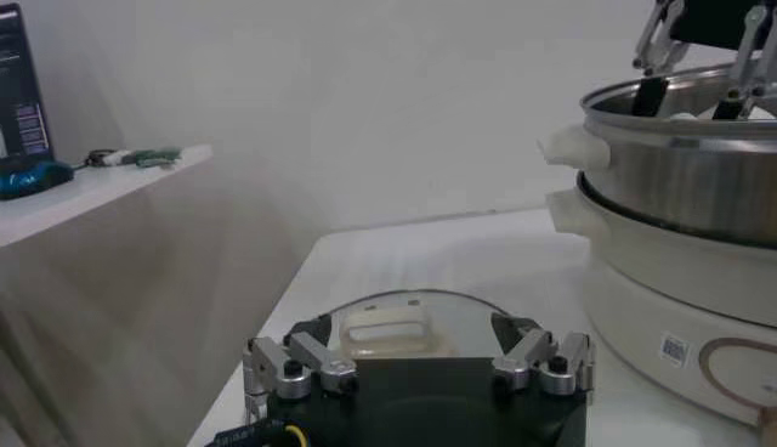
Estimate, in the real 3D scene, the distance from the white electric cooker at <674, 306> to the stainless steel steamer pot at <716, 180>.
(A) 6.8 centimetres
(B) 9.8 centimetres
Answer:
B
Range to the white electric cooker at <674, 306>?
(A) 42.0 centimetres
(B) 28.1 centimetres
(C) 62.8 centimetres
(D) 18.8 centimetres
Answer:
B
